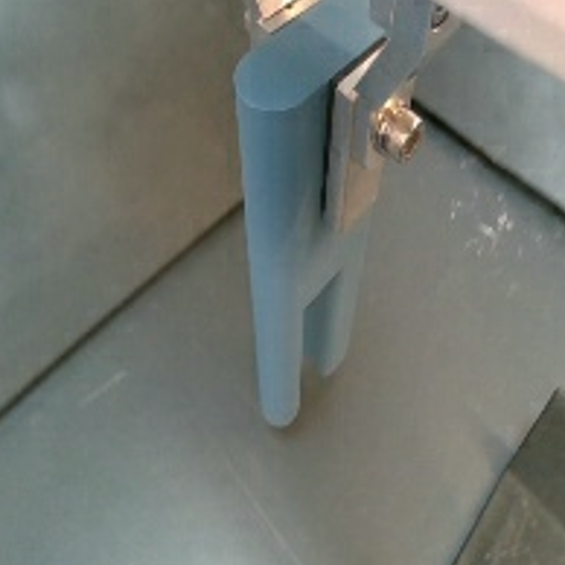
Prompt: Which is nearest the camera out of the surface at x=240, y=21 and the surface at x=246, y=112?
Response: The surface at x=246, y=112.

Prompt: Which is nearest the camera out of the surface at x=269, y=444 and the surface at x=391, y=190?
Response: The surface at x=269, y=444.

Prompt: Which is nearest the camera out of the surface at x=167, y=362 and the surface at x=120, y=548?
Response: The surface at x=120, y=548.

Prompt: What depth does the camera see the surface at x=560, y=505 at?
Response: 22.3 centimeters.

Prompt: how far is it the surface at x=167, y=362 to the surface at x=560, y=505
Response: 21.7 centimeters.

